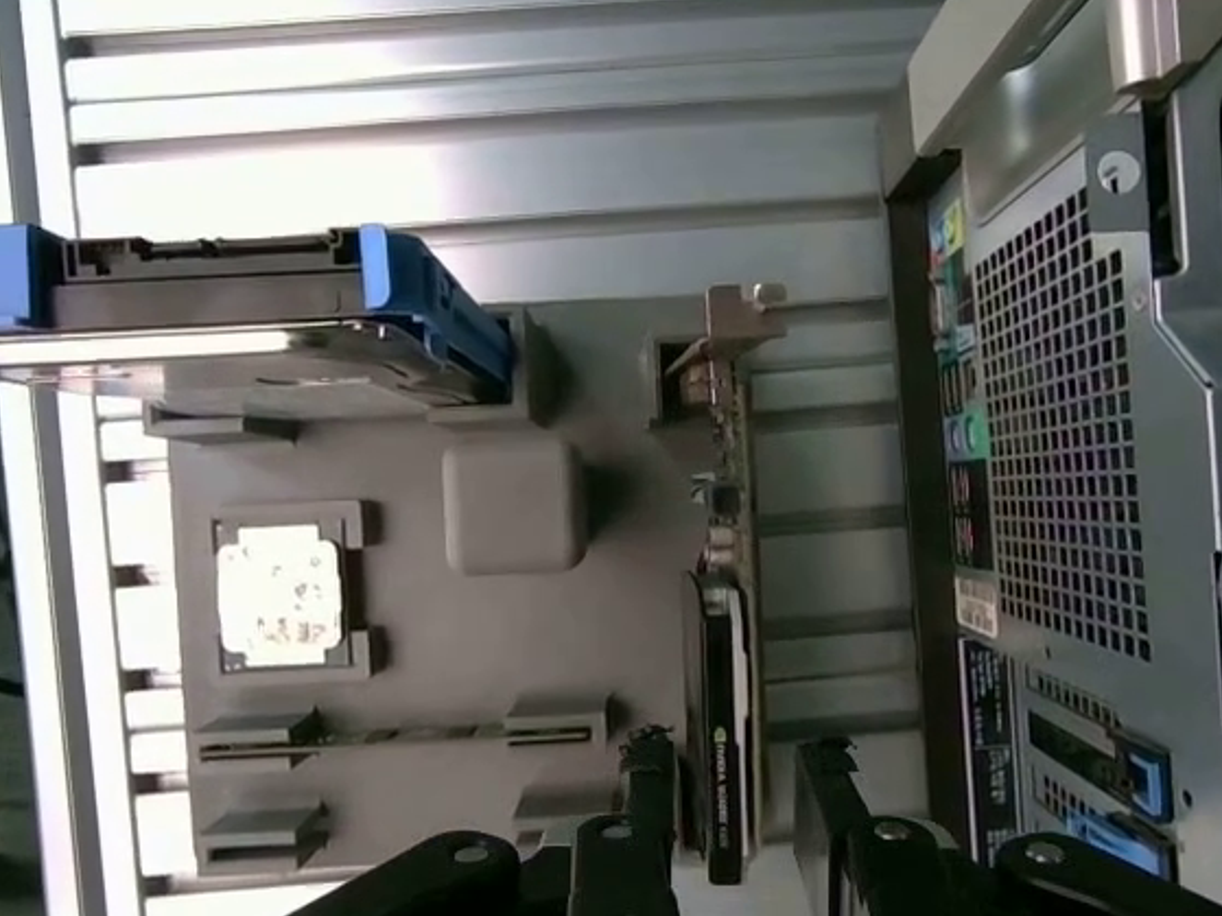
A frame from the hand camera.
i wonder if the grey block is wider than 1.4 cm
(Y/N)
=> Y.
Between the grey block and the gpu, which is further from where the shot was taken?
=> gpu
